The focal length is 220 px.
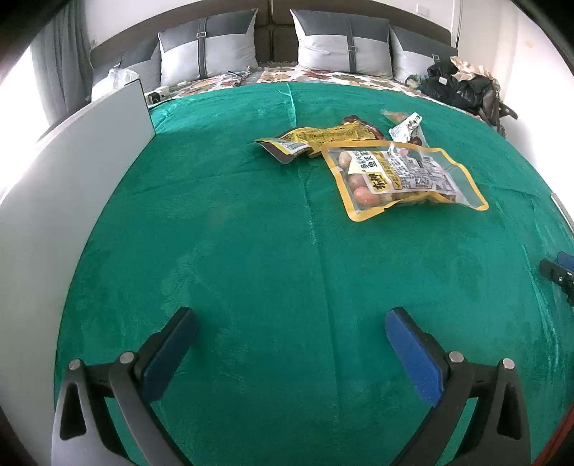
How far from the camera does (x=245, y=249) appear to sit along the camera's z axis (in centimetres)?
13.7

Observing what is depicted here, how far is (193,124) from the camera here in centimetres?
26.6

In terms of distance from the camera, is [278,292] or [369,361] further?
[278,292]

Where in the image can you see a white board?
(71, 171)

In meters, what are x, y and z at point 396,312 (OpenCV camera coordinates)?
(0.052, 0.034, 0.097)

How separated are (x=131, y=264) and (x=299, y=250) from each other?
0.12 metres

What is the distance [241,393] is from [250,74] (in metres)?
1.12

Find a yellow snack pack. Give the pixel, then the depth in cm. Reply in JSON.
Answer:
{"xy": [315, 137], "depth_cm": 19.9}

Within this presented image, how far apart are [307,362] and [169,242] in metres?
0.12

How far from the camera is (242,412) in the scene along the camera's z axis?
81 mm

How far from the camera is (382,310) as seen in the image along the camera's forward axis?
112 mm

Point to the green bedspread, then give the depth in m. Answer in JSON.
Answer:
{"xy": [250, 251], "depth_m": 0.136}

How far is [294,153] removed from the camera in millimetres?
171

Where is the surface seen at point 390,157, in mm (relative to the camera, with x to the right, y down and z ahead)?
(81, -71, 160)

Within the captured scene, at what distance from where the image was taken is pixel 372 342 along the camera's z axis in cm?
10.2

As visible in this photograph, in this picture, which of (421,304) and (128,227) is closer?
(421,304)

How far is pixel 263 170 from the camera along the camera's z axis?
18.7cm

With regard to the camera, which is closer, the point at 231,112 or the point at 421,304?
the point at 421,304

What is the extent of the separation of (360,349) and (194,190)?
17.2 cm

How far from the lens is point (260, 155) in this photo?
20.3 cm

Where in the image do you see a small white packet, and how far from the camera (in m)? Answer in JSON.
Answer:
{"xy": [407, 128], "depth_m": 0.193}
